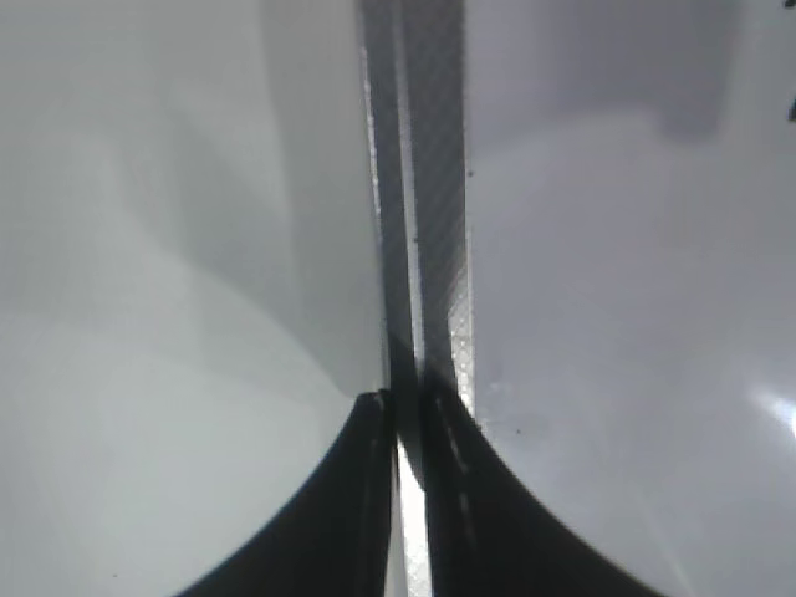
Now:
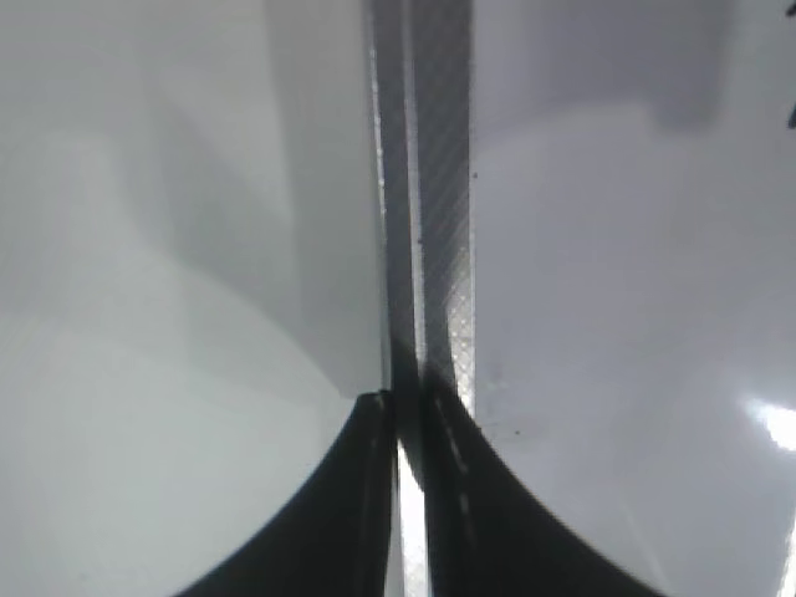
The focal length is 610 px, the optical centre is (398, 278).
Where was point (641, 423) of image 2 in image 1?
[674, 420]
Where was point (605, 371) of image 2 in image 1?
[636, 367]
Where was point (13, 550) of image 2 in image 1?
[46, 548]
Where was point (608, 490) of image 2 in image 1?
[641, 489]
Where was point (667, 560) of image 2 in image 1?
[701, 559]
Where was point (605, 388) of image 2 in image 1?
[636, 385]
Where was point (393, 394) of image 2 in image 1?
on the gripper
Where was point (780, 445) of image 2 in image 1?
out of view
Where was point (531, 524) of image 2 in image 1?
on the gripper
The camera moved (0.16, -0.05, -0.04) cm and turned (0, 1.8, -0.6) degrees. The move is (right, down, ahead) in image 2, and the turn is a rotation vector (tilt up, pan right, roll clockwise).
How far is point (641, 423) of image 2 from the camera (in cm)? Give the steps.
Match in image 1: (674, 420)
Lens distortion: small
With the camera's turn undone = (674, 420) rotated by (0, -1.8, 0.6) degrees = (650, 421)
Disparity in x = 650 - 641 = 9 px, too small to triangulate
Depth by eye ≈ 12.9 cm
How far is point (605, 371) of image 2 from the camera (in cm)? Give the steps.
Match in image 1: (636, 367)
Lens distortion: small
With the camera's turn undone = (636, 367) rotated by (0, -1.8, 0.6) degrees = (613, 368)
Disparity in x = 613 - 605 = 8 px, too small to triangulate
Depth by eye ≈ 12.3 cm
